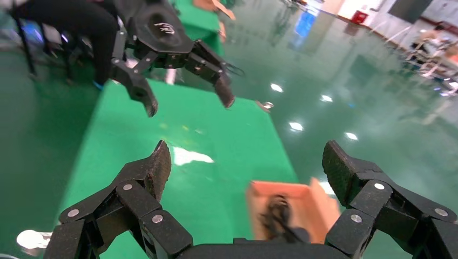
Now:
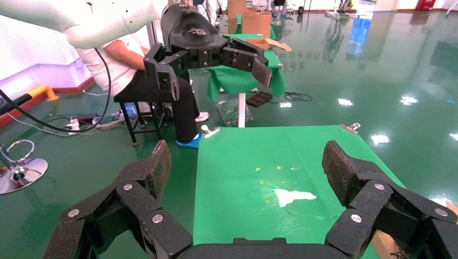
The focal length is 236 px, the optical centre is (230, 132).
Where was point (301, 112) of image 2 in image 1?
[232, 85]
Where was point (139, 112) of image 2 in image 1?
[46, 40]
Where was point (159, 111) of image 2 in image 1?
[73, 45]
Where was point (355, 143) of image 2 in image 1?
[263, 120]
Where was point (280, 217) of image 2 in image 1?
[173, 174]
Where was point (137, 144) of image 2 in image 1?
[38, 78]
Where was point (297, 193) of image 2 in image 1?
[195, 155]
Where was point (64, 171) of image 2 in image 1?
out of view
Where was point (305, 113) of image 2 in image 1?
[236, 87]
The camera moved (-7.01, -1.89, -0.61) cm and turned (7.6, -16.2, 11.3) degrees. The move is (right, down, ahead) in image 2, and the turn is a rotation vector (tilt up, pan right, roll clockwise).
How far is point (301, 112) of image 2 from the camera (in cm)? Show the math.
Match in image 1: (232, 85)
Lens distortion: small
Without the rotation = (232, 85) rotated by (-7.6, 16.2, -11.3) degrees = (293, 110)
Shift in x = 293 - 301 = -8 px, too small to triangulate
Depth: about 215.8 cm
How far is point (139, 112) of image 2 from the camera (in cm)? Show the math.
Match in image 1: (46, 40)
Lens distortion: small
Without the rotation = (46, 40) rotated by (-7.6, 16.2, -11.3) degrees = (131, 110)
Shift in x = 131 - 139 = -8 px, too small to triangulate
Depth: about 185.4 cm
